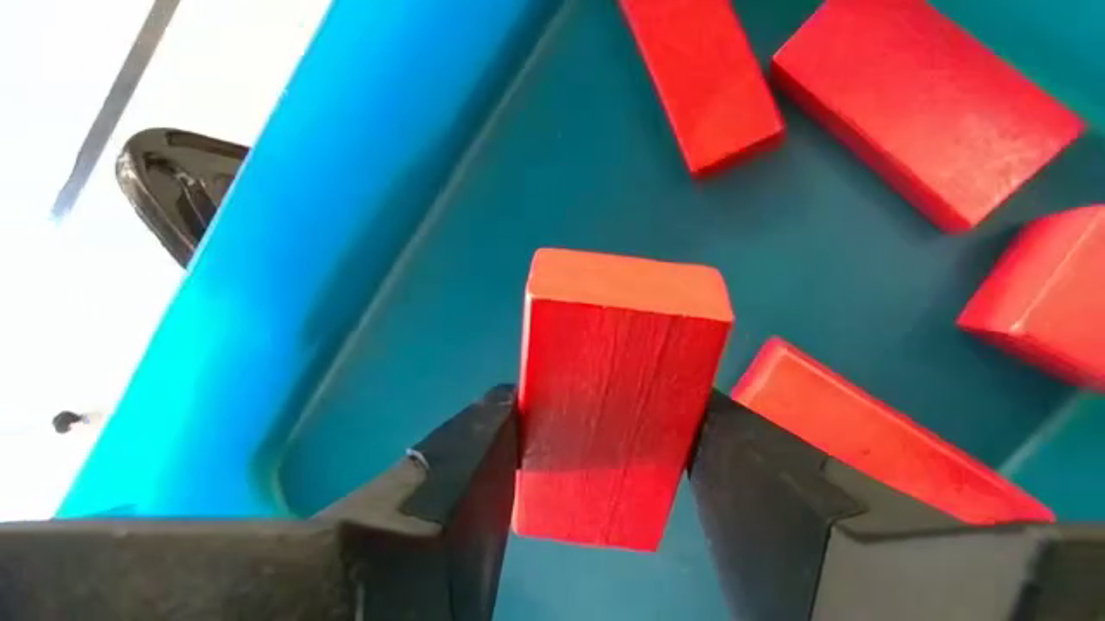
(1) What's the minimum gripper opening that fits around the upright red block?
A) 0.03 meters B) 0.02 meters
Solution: A
